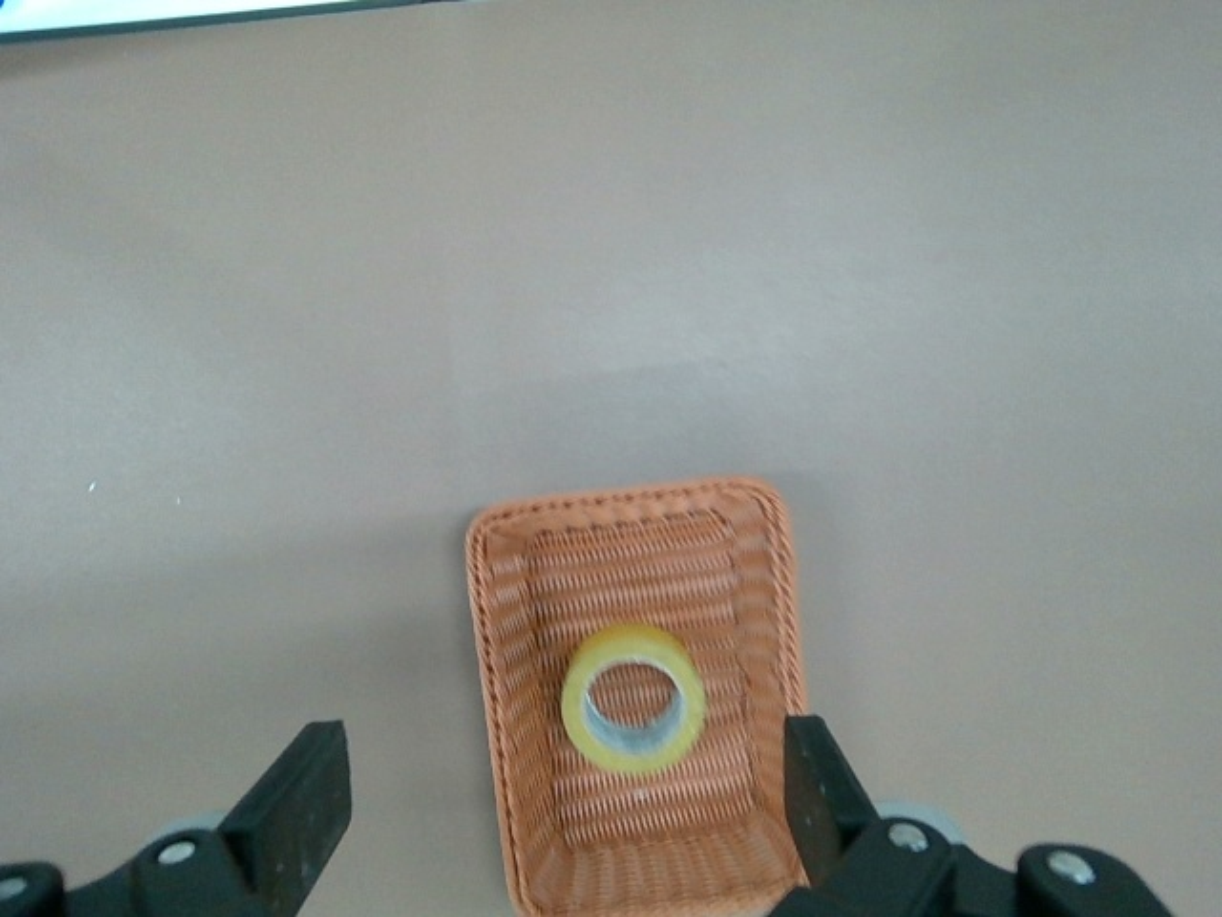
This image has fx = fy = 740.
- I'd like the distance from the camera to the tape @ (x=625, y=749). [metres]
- approximately 0.591 m
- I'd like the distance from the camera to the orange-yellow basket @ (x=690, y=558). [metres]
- approximately 0.611 m
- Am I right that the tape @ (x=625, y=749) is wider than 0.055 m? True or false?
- true
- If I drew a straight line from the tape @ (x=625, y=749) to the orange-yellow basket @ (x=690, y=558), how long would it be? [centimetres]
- approximately 16.1 cm
